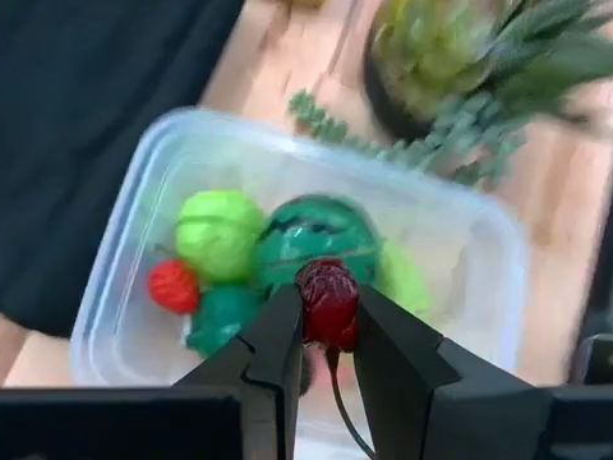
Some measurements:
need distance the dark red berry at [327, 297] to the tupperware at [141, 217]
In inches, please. ~4 in
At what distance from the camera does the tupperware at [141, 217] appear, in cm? Estimated at 17 cm.
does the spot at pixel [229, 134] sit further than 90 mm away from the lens yes
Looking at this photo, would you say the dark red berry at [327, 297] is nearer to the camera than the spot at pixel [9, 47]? yes
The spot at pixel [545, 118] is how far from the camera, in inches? It's 9 in away.
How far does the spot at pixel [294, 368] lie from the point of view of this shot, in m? Roughly 0.07 m from the viewpoint.
